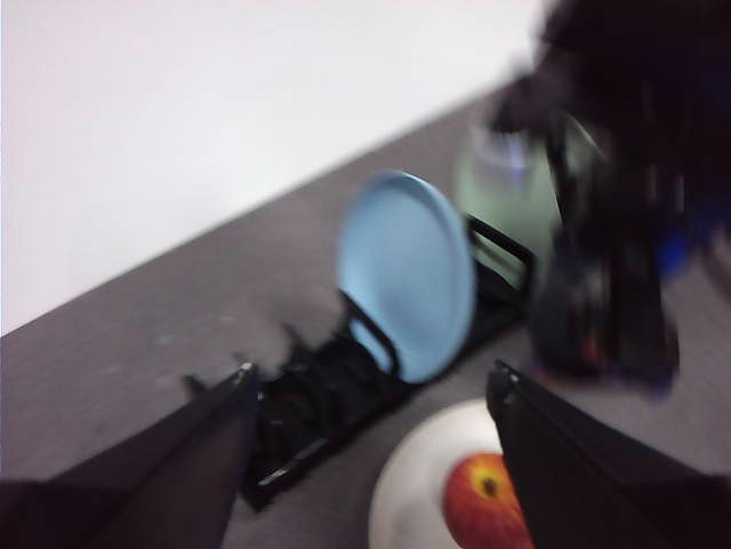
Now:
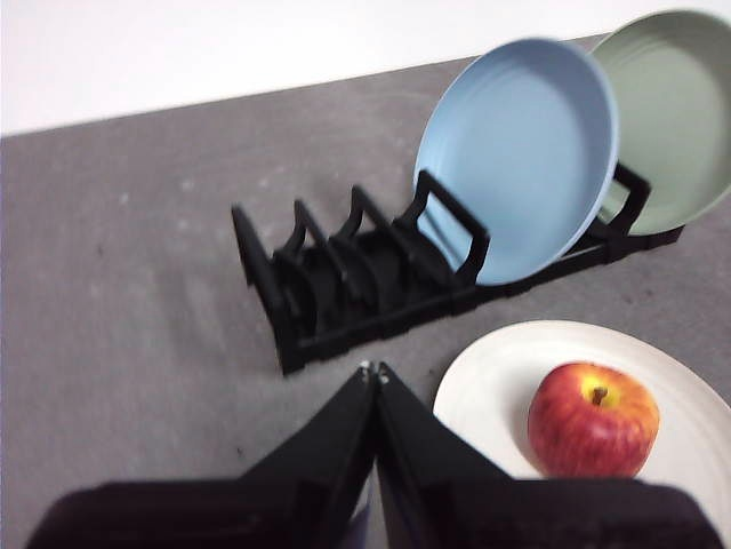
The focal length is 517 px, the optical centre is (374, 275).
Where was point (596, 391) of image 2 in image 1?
[486, 483]
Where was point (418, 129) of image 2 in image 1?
hidden
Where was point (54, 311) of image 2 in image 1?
hidden
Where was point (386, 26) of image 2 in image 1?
[311, 137]
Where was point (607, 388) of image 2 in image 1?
[493, 478]
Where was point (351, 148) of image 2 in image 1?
[299, 262]
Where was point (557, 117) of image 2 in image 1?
[429, 231]
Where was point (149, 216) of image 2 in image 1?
[135, 381]
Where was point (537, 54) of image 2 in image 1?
[399, 182]
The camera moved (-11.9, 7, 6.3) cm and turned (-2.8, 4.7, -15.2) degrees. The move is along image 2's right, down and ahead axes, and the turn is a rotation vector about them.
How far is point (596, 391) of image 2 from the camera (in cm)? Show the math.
Match in image 1: (486, 483)
Lens distortion: small
Corrected for the turn = (486, 483) rotated by (2.8, -4.7, 15.2) degrees = (388, 468)
Shift in x = 388 - 596 = -208 px
Pixels from centre = 388 - 374 = 14 px
Depth = (focal length · move right - pixels from centre · move ahead) / shift = (517 · (-11.9) - 14 · 6.3) / (-208) = (-6152.3 - 88.2) / (-208) = -6240.5 / (-208) = 30.0 cm
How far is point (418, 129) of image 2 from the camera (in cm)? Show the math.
Match in image 1: hidden, so can't triangulate
Estimated depth ≈ 68.0 cm
